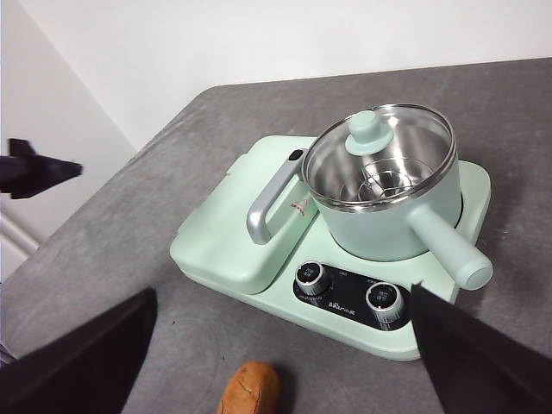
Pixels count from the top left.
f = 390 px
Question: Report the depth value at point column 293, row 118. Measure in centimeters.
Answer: about 81.4 cm

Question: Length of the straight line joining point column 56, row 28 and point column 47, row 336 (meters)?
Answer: about 1.108 m

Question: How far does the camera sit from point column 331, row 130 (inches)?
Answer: about 17.8 in

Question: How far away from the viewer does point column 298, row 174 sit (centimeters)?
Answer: about 49.2 cm

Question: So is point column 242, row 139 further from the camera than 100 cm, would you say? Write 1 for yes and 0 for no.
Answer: 0

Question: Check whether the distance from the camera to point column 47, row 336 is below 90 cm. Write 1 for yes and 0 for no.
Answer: 1

